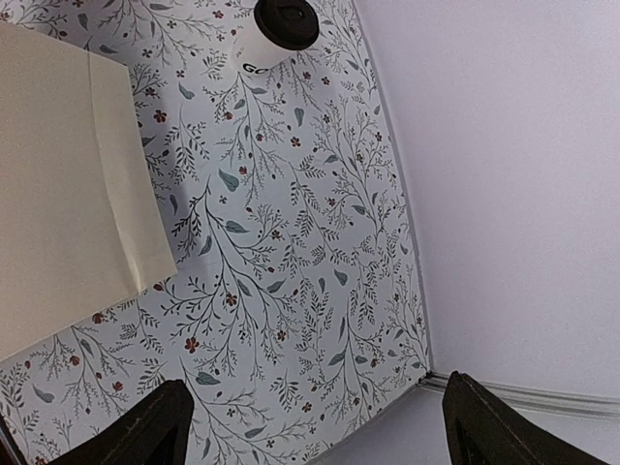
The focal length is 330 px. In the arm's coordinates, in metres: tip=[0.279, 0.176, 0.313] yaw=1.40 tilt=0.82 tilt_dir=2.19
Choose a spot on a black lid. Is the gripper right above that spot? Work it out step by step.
Black lid: at (287, 21)
Going straight down, the gripper lands at: (151, 303)
Error right in the picture ≈ 0.106 m
Error up in the picture ≈ 0.321 m
Picture right, in the arm's axes = (cos(yaw), sin(yaw)) = (cos(1.40), sin(1.40)) = (0.170, 0.985)
Picture up, in the arm's axes = (-sin(yaw), cos(yaw)) = (-0.985, 0.170)
Move = error right × picture right + error up × picture up = 0.106 × (0.170, 0.985) + 0.321 × (-0.985, 0.170) = (-0.298, 0.159) m
Target = tip + move = (0.279, 0.176) + (-0.298, 0.159) = (-0.019, 0.335) m
Length of the move = √((-0.298)² + 0.159²) = 0.338 m
Lined up (within 0.02 m)? 0.338 ≥ 0.02, so no
